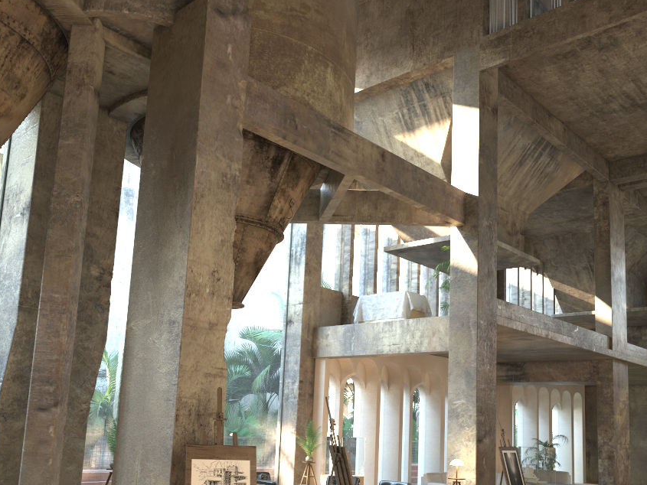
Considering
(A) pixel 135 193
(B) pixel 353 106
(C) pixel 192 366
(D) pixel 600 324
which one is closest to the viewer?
(C) pixel 192 366

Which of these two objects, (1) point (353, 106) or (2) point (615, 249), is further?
(2) point (615, 249)

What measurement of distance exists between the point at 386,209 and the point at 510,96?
414cm

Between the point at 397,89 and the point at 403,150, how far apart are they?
1.40 metres

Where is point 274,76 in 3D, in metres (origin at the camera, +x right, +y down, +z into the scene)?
(-0.70, -2.37, 10.05)

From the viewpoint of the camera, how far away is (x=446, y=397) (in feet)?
64.5

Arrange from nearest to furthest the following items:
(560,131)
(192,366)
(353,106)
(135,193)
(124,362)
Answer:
(192,366) < (124,362) < (353,106) < (560,131) < (135,193)

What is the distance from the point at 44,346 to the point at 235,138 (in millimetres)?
3127

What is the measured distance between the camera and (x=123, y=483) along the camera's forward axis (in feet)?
22.8

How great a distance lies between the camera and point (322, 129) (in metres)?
10.3

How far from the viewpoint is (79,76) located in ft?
26.9

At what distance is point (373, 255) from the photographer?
1765 cm

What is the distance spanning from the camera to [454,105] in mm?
13873

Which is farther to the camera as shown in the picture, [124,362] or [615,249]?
[615,249]

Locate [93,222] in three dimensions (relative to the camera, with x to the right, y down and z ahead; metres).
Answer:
(-3.44, -0.28, 10.19)

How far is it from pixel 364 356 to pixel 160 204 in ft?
26.9

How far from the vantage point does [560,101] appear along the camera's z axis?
15.8 meters

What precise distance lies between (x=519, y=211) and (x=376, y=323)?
20.6 feet

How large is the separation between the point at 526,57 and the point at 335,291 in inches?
265

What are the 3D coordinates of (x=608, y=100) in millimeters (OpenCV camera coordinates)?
(6492, -3210, 15690)

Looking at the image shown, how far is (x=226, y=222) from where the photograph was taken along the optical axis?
7.49 metres

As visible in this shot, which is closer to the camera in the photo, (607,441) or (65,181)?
(65,181)

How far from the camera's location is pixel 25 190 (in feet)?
32.0
